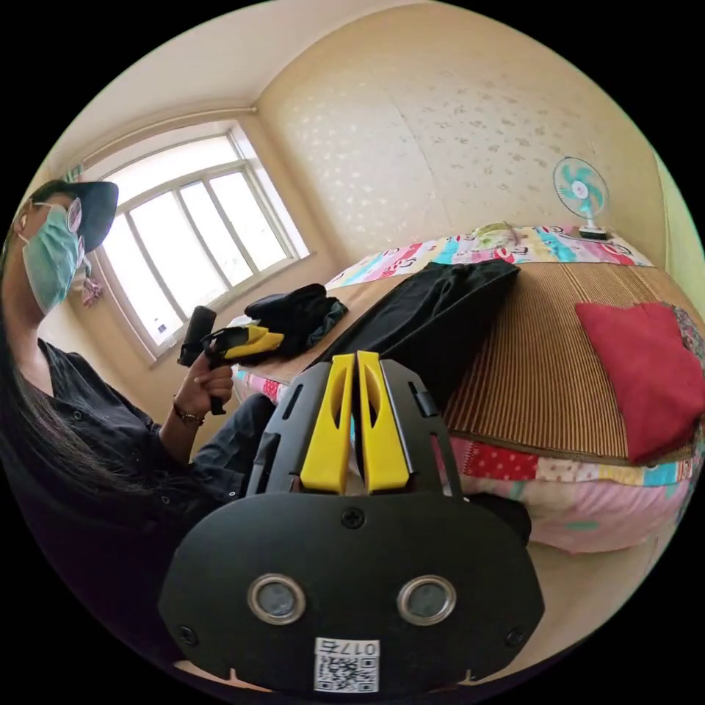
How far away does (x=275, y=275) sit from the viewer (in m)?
1.810

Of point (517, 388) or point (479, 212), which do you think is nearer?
point (517, 388)

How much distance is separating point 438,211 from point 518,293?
1240mm

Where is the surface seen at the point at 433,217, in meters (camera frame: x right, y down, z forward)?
(0.646, -1.139, 1.357)

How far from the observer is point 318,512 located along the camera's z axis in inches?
1.80

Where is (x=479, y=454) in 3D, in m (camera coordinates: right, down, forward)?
(0.194, 0.146, 0.264)

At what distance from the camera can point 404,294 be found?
0.797 m

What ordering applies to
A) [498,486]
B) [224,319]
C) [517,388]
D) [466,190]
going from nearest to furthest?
[498,486] < [517,388] < [466,190] < [224,319]

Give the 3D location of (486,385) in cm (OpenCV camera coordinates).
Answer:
(25.9, 4.9, 35.1)

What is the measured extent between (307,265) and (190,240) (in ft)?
3.935

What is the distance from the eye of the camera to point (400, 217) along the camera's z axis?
59.52 inches

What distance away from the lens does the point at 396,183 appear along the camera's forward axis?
1.301 metres

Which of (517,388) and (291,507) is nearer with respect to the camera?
(291,507)

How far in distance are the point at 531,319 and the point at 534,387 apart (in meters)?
0.241

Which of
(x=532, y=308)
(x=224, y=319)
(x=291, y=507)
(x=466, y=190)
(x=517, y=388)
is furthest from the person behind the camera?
(x=224, y=319)

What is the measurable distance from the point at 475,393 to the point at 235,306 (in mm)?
1856

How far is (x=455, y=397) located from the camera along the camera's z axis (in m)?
0.366

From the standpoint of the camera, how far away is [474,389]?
1.177 feet

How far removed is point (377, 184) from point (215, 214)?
1.539m

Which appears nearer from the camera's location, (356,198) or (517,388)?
(517,388)

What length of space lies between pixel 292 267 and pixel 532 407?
213.7cm

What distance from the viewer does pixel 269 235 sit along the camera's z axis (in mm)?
1832

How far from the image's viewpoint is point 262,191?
1.650m
